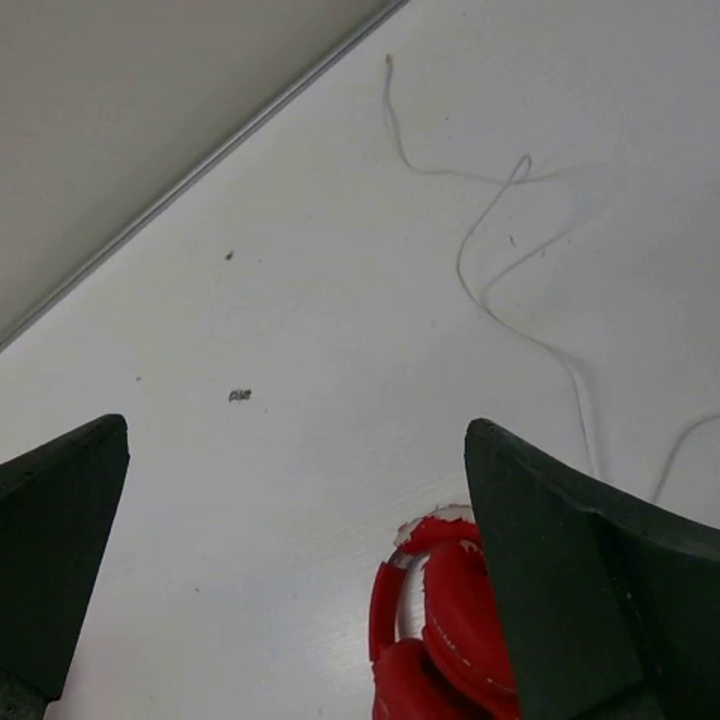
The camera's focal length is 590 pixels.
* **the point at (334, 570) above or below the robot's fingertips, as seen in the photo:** below
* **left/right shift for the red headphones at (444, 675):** right by 77 millimetres
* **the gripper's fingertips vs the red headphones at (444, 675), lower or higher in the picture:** higher
